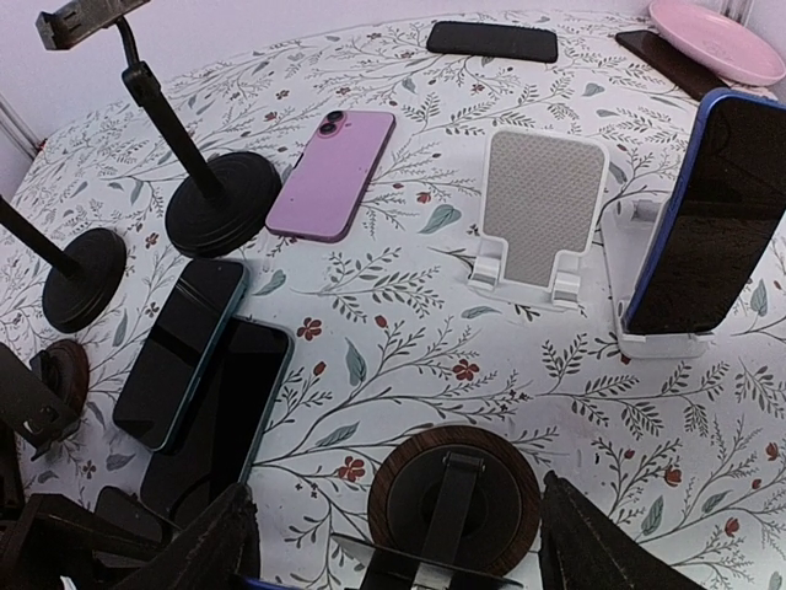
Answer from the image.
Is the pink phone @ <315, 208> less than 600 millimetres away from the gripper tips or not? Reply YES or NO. YES
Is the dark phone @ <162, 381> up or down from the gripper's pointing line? down
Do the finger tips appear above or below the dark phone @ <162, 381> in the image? below
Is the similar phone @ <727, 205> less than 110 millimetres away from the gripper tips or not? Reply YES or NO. NO
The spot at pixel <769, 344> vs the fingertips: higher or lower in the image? higher
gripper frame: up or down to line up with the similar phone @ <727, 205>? up
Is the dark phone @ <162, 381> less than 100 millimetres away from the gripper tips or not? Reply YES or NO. NO
